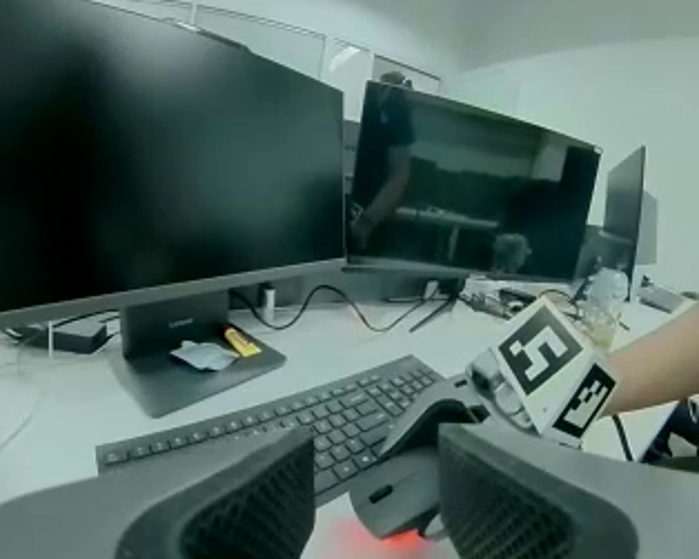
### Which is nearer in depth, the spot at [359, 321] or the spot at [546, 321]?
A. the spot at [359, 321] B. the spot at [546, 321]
B

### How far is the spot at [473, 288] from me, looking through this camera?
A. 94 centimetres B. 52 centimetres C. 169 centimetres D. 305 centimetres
A

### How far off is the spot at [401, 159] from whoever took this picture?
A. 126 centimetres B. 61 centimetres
B

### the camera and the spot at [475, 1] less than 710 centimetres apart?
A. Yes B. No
A

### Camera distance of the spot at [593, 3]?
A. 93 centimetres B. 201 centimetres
B

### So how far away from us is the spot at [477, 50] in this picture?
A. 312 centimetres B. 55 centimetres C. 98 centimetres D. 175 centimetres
A

